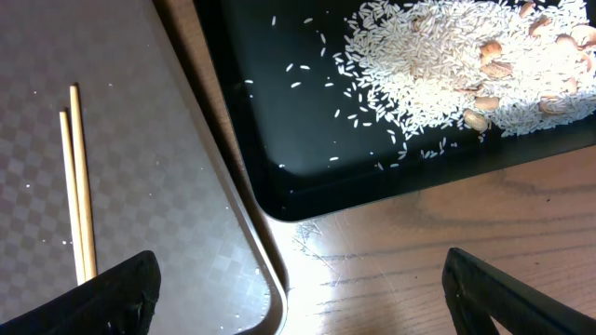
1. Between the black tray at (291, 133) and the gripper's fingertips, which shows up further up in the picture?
The black tray at (291, 133).
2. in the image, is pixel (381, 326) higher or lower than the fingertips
Lower.
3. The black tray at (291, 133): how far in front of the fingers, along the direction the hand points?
153 millimetres.
